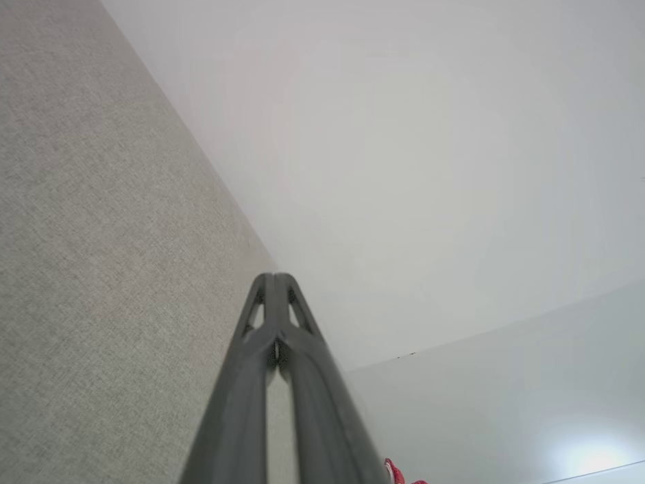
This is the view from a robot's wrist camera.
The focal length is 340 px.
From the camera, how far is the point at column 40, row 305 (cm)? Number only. 14.4
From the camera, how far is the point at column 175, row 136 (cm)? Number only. 32.0
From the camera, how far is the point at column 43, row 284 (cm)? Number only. 14.8
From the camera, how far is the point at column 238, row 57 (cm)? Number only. 48.1
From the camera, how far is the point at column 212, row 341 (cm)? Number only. 24.4
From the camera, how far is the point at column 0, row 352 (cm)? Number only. 12.4
